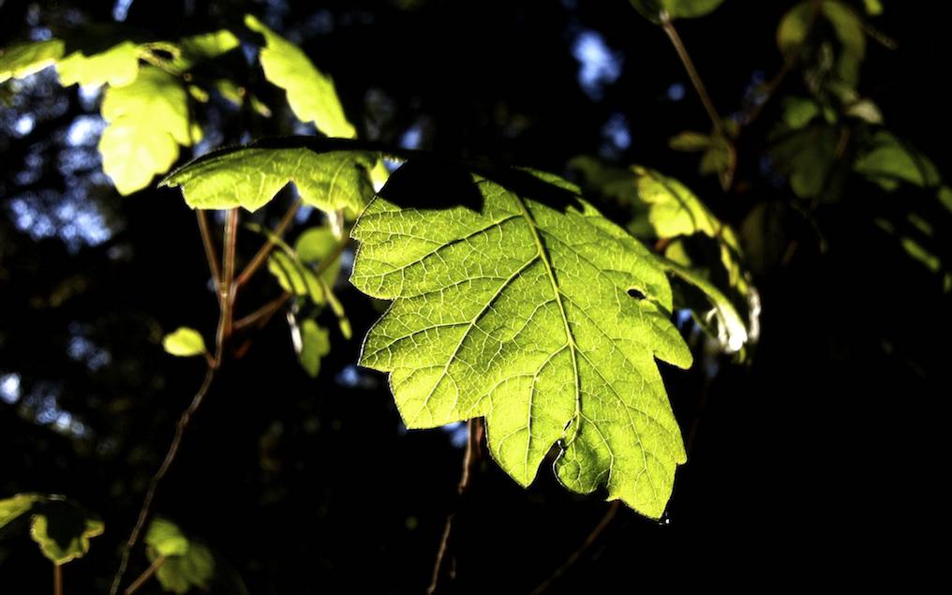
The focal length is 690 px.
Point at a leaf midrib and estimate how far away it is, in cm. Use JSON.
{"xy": [560, 312], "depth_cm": 12.5}
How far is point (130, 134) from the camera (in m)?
0.187
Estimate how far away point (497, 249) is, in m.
0.127
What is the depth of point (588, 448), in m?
0.118
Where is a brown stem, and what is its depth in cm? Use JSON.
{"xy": [461, 490], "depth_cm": 14.3}
